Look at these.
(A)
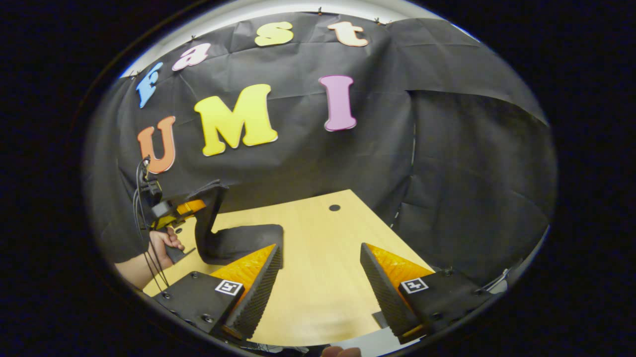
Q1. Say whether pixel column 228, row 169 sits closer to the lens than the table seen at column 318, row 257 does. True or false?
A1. False.

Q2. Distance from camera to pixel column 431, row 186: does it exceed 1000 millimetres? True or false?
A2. False.

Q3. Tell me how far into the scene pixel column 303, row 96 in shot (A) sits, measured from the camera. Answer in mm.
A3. 575 millimetres.

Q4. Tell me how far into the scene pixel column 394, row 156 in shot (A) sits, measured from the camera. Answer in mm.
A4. 792 millimetres.

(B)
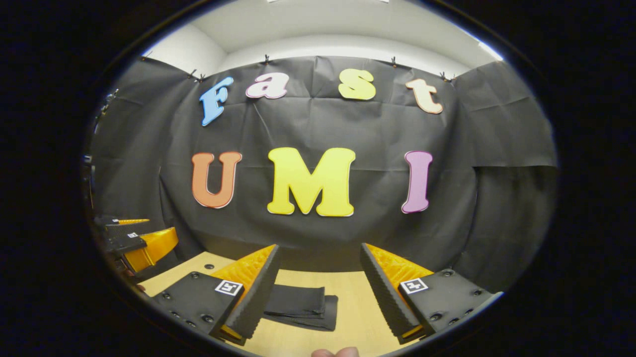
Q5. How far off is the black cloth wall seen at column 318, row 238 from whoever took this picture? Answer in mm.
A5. 597 millimetres.

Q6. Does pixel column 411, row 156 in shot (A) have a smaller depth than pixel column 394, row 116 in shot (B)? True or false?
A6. False.

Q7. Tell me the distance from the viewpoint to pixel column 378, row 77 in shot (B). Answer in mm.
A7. 644 millimetres.

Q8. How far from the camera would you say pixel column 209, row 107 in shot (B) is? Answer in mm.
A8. 601 millimetres.

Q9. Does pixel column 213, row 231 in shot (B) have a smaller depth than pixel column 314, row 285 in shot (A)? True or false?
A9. False.

